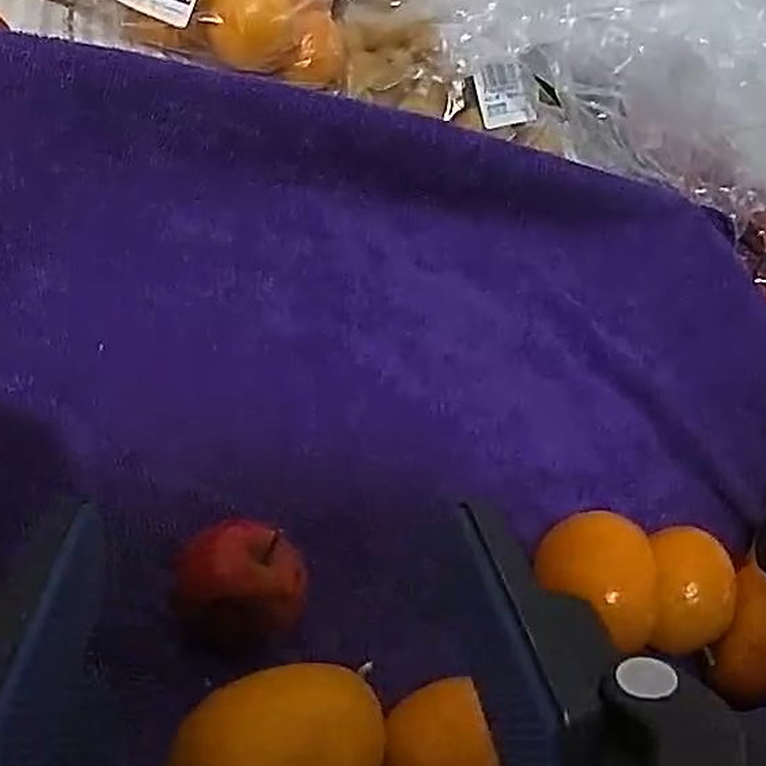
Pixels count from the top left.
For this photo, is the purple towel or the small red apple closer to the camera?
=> the small red apple
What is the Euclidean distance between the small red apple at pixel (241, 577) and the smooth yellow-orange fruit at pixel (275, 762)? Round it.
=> 0.04 metres
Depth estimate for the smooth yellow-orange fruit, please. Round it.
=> 0.11 metres
